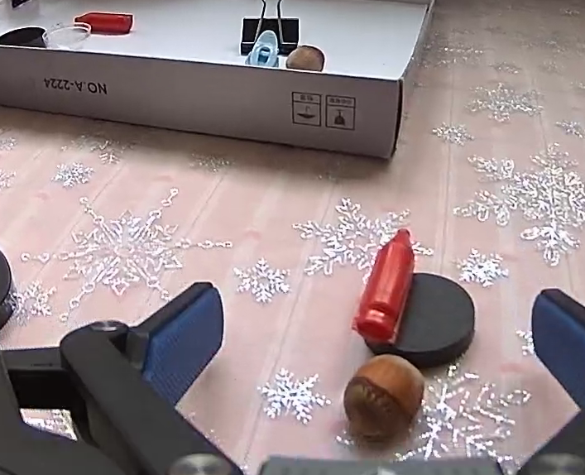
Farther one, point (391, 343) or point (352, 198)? point (352, 198)
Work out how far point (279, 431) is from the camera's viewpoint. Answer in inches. 6.1
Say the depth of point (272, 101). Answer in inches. 9.8
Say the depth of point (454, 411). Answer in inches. 6.2
